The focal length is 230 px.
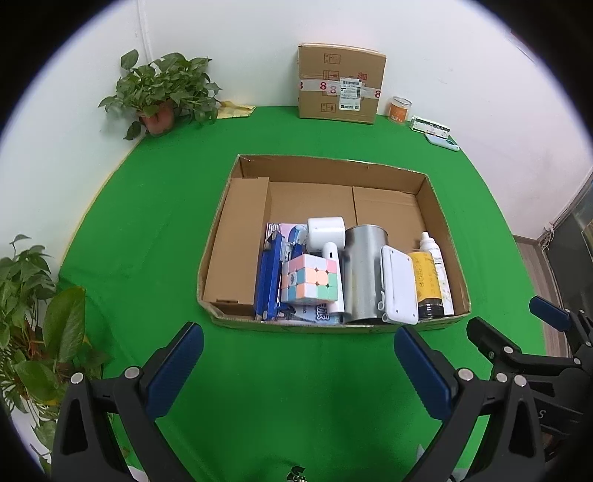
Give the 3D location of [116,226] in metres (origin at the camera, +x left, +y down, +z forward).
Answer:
(0.459, -0.074, 0.450)

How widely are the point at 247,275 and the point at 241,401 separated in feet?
0.628

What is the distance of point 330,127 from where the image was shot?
2.200 feet

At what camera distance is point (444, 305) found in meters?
0.312

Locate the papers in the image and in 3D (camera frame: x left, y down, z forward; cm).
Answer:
(315, 313), at (-2.8, 8.4, 32.4)

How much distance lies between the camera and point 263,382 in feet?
0.985

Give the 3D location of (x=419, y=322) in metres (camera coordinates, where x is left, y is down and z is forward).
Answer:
(-0.183, 0.100, 0.295)

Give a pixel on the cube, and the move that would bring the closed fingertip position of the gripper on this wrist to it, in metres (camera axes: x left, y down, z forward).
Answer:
(310, 279), offset (-0.017, -0.005, 0.158)

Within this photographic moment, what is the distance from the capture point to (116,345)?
12.04 inches

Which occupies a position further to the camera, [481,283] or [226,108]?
[226,108]

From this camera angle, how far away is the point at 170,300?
36.1cm

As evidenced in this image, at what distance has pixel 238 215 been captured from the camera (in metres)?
0.382

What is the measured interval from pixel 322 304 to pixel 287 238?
0.439 ft

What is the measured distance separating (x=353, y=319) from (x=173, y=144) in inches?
29.94

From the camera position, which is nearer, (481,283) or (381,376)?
(381,376)

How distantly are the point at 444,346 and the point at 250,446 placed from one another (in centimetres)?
35.8

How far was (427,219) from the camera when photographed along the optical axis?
1.478 feet

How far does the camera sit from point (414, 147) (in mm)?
644

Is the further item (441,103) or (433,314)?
(441,103)
